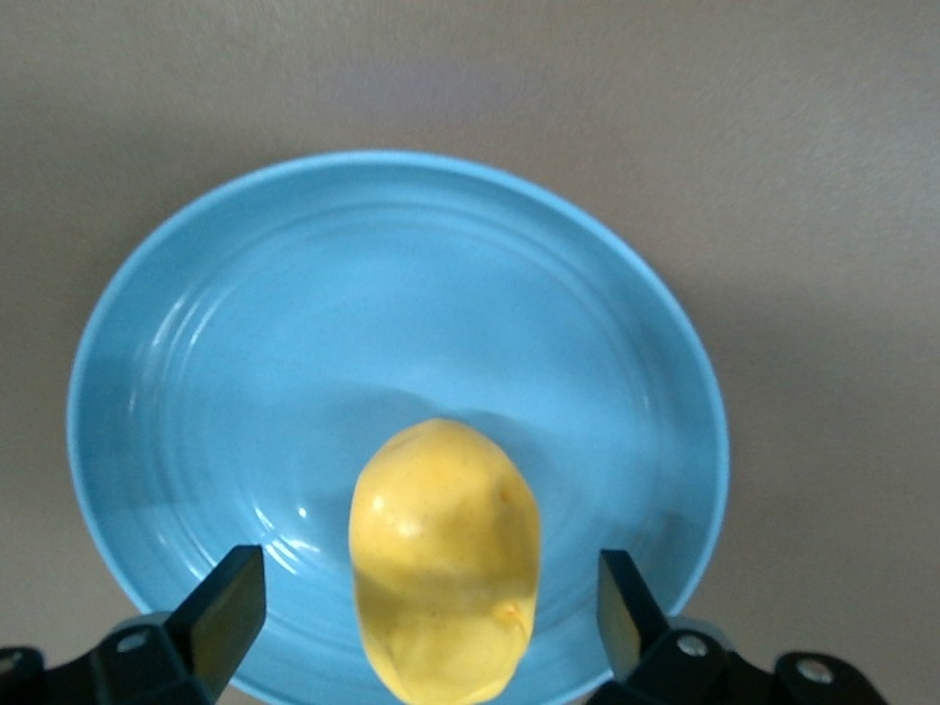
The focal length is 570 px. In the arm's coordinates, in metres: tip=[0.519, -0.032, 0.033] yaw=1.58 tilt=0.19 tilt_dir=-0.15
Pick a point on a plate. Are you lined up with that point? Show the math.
Plate: pixel (398, 325)
Going straight down, the gripper lands at: (436, 561)
Gap right in the image ~ -0.011 m
Gap up in the image ~ 0.063 m
Image right, in the arm's axes = (cos(yaw), sin(yaw)) = (cos(1.58), sin(1.58)) = (-0.009, 1.000)
Image up, in the arm's axes = (-sin(yaw), cos(yaw)) = (-1.000, -0.009)
Move = gap right * image right + gap up * image up = -0.011 * (-0.009, 1.000) + 0.063 * (-1.000, -0.009) = (-0.063, -0.012) m
Target = tip + move = (0.519, -0.032) + (-0.063, -0.012) = (0.456, -0.044) m
Distance to move = sqrt((-0.063)**2 + (-0.012)**2) = 0.064 m
Lined up (within 0.02 m)? 0.064 >= 0.02, so no
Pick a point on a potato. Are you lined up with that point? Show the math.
Potato: pixel (442, 575)
Going straight down, the gripper lands at: (436, 561)
Gap right in the image ~ 0.003 m
Gap up in the image ~ 0.013 m, ignoring height (the point only appears below the landing spot because of the viewpoint)
Image right, in the arm's axes = (cos(yaw), sin(yaw)) = (cos(1.58), sin(1.58)) = (-0.009, 1.000)
Image up, in the arm's axes = (-sin(yaw), cos(yaw)) = (-1.000, -0.009)
Move = gap right * image right + gap up * image up = 0.003 * (-0.009, 1.000) + 0.013 * (-1.000, -0.009) = (-0.013, 0.003) m
Target = tip + move = (0.519, -0.032) + (-0.013, 0.003) = (0.506, -0.029) m
Distance to move = sqrt((-0.013)**2 + 0.003**2) = 0.013 m
Lined up (within 0.02 m)? 0.013 < 0.02, so yes
